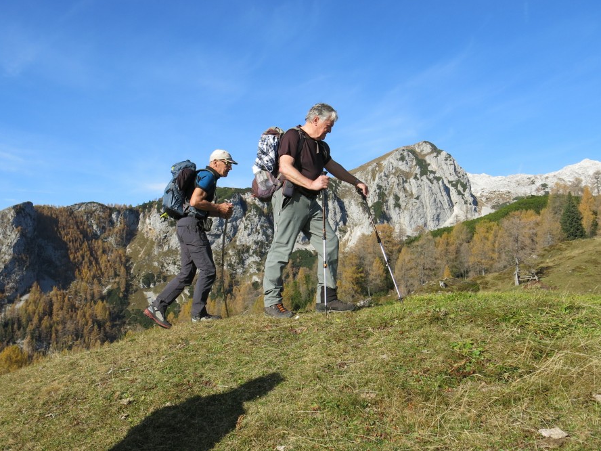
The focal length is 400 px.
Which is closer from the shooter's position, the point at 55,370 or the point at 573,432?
the point at 573,432

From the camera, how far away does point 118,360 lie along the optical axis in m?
7.08

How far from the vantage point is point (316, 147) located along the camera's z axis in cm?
805

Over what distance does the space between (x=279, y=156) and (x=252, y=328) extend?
3.33 meters

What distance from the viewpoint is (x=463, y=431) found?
11.3 ft

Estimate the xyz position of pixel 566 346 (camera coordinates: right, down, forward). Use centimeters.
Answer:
(303, 138, 461)

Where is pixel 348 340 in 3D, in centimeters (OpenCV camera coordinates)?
(70, 168, 591)

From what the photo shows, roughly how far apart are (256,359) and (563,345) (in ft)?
12.9

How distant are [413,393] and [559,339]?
2085 millimetres

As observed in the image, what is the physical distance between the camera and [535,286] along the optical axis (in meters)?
12.6

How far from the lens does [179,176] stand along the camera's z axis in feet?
32.2

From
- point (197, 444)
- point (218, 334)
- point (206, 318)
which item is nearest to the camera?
point (197, 444)

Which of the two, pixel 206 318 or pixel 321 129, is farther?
pixel 206 318

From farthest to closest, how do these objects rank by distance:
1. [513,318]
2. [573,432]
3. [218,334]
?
[218,334] → [513,318] → [573,432]

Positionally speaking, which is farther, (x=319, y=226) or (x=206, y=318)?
(x=206, y=318)

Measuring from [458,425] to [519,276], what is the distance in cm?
6042

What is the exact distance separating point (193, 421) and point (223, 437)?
0.59 meters

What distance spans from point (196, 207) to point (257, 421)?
623 cm

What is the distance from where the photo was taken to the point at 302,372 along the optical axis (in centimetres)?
518

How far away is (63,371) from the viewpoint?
7325 mm

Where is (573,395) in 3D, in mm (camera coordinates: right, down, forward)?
(2504, 1562, 3710)

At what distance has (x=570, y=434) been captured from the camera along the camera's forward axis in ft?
10.5

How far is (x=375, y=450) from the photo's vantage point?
3442 mm
